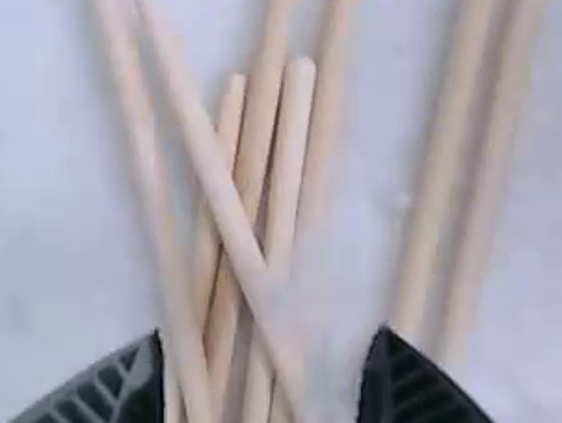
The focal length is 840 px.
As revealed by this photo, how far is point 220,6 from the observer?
0.16m

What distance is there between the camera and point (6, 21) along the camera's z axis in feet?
0.52

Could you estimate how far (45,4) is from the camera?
6.24 inches

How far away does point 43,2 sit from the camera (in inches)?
6.23

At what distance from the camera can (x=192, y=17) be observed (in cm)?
16.2
